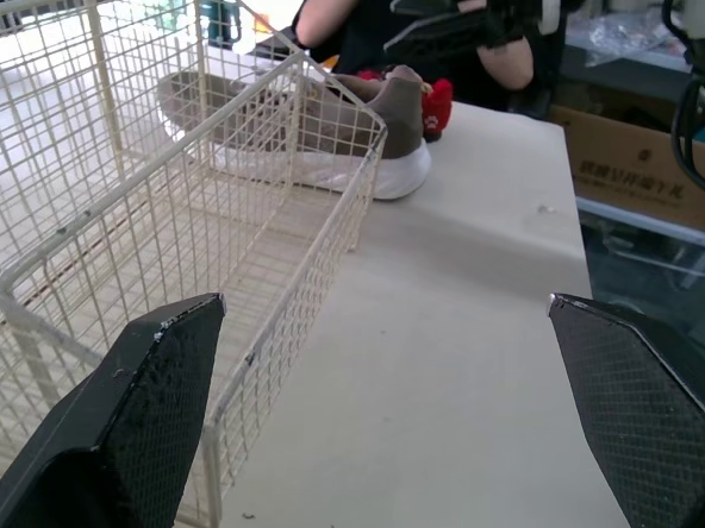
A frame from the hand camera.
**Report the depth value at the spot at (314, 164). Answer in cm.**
about 41.4 centimetres

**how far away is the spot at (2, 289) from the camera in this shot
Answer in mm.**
about 122 millimetres

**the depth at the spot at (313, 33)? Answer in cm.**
about 100.9 centimetres

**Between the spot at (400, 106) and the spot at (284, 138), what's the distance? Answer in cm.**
about 11.2 centimetres

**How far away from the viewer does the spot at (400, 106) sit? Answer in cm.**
about 41.8 centimetres

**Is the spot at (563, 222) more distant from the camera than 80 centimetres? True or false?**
false

